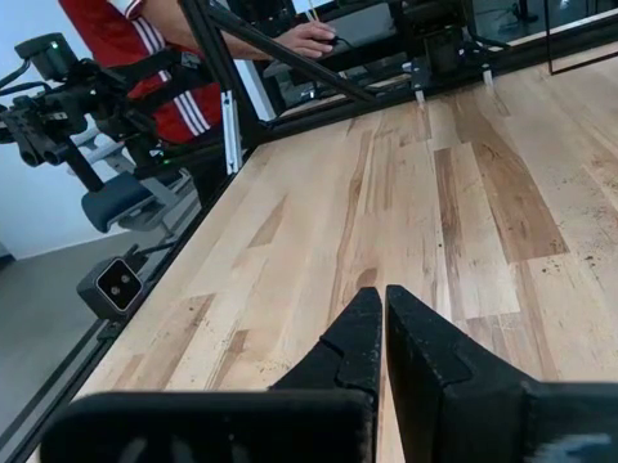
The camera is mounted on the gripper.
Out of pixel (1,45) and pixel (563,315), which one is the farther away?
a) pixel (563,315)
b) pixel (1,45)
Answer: b
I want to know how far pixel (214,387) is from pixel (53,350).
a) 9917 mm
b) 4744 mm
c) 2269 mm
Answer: c
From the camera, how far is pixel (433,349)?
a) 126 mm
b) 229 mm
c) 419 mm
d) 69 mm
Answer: d
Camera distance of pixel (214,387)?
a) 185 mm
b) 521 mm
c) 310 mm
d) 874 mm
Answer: c
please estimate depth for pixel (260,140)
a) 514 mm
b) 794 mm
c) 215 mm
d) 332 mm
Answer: b
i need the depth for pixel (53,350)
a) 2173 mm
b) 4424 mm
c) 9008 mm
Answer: a
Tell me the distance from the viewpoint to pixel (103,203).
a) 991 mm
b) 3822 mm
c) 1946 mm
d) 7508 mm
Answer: c
